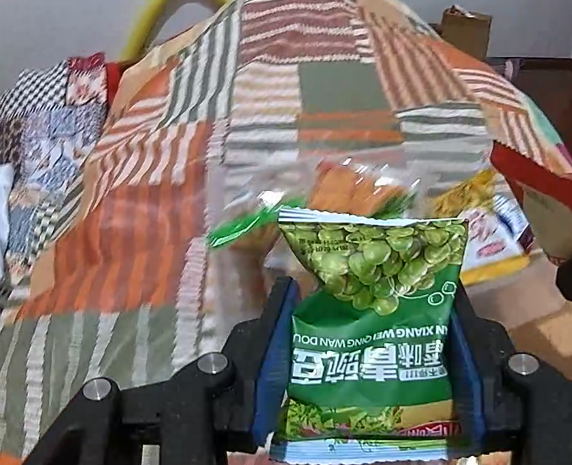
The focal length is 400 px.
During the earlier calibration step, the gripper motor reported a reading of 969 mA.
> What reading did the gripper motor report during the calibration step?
It reported 969 mA.
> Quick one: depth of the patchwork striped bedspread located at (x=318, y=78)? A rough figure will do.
I'd estimate 50 cm.
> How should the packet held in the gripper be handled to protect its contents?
It should be held with a gentle grip so that the contents are not crushed.
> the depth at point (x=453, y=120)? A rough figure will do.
About 45 cm.
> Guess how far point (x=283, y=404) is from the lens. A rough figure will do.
10 cm, roughly.
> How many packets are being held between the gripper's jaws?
One packet is being held between the jaws.
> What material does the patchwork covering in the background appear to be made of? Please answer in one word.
Fabric
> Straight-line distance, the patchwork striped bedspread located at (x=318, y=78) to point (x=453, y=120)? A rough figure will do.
Roughly 19 cm.
